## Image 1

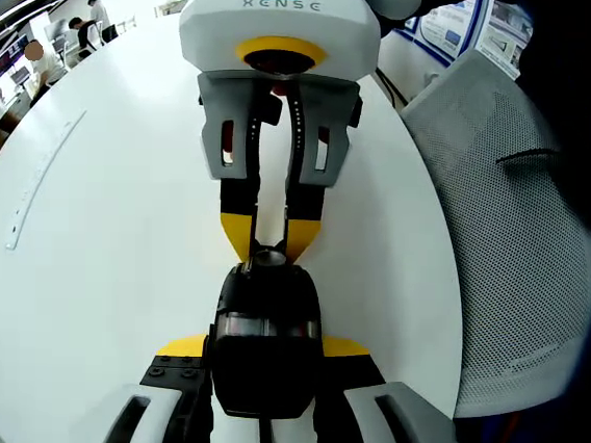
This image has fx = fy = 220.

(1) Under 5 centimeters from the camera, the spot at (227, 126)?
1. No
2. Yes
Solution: 1
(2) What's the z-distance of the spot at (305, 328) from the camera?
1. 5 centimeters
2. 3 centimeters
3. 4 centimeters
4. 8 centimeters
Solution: 4
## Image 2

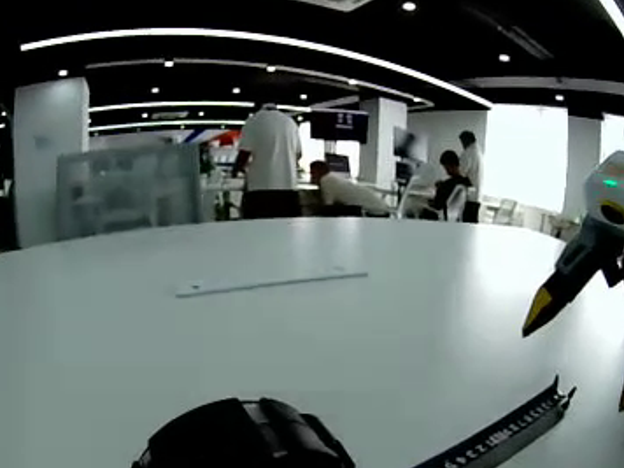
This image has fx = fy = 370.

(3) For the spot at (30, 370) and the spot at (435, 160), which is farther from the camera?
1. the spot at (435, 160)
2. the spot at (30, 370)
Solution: 1
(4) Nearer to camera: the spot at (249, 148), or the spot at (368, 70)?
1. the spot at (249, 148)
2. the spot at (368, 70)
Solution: 1
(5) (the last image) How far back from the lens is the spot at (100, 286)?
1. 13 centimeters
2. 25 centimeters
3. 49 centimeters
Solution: 3
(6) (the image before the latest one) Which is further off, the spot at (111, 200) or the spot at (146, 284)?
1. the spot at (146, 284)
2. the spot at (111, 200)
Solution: 2
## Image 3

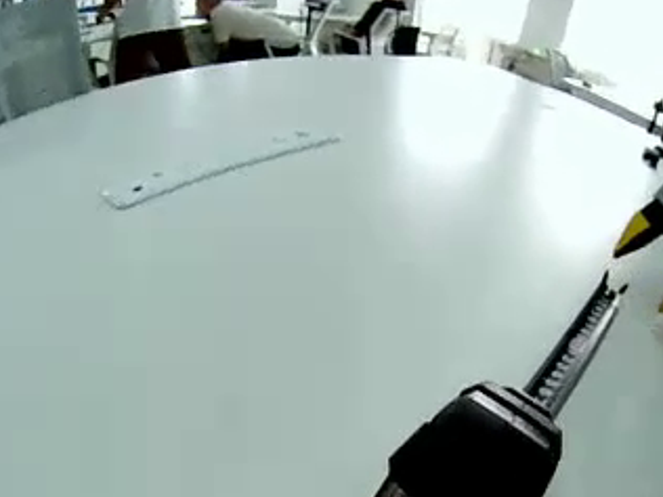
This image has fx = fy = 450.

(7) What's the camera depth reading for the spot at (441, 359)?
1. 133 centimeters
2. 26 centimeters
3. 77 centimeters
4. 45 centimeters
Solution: 2
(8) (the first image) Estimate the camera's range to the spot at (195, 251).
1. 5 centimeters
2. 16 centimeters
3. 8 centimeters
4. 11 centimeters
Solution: 2
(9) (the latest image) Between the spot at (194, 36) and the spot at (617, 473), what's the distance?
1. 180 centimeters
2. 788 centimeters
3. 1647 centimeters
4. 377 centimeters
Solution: 4
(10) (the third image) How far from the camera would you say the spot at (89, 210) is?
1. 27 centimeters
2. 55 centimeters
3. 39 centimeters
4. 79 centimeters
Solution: 3
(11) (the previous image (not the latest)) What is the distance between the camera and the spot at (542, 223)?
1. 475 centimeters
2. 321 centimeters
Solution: 1
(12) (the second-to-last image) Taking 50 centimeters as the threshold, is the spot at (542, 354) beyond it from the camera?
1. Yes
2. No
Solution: 2
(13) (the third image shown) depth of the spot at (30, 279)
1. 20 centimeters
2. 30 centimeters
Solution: 2
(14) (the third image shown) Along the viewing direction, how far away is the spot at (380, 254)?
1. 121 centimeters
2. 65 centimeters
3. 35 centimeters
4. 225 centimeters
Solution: 3
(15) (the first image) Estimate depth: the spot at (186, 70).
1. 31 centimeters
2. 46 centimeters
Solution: 1
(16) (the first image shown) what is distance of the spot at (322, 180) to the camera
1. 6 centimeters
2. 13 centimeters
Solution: 2
